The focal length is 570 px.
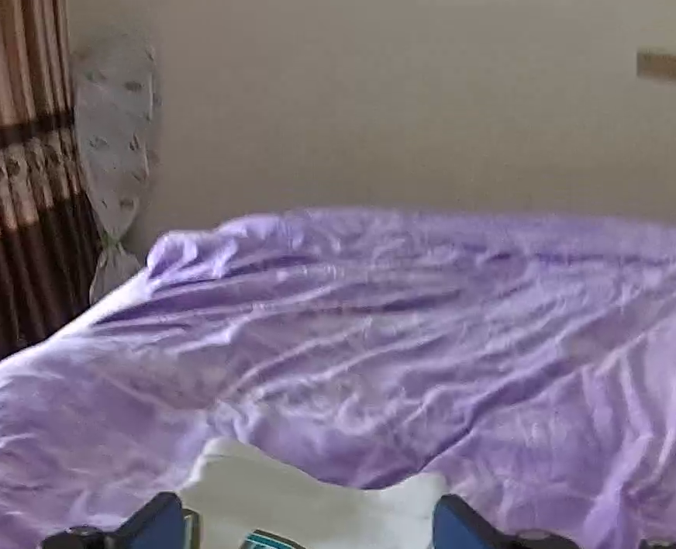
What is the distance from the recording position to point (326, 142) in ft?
6.828

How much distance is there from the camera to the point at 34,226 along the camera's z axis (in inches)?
67.31

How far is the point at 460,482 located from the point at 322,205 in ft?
5.583

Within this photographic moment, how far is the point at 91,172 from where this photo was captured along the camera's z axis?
2.023m

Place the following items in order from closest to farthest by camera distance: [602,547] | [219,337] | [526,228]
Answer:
[602,547]
[219,337]
[526,228]

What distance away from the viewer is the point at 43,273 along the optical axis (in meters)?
1.749

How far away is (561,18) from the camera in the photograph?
1739mm

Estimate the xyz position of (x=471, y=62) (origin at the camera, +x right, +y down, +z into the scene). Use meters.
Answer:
(0.455, -0.736, 1.869)

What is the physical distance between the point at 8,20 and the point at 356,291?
1589mm

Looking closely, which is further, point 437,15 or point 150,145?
point 150,145

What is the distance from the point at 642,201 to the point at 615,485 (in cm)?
164.0

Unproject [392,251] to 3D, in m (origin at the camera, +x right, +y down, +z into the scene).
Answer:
(0.103, -0.044, 1.104)

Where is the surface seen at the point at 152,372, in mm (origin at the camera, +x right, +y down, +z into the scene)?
(-235, 120, 702)

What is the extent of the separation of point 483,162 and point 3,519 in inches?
71.97

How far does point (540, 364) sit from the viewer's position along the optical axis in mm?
698

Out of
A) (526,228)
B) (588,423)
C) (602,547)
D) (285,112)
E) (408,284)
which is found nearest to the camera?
(602,547)

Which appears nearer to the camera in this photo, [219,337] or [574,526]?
[574,526]

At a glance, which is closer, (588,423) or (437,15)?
(588,423)

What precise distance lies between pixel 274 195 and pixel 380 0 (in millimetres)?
828

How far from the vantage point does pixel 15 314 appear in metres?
1.677

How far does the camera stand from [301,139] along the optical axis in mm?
2100

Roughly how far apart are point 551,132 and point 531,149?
0.093m

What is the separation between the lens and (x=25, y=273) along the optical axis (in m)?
1.684
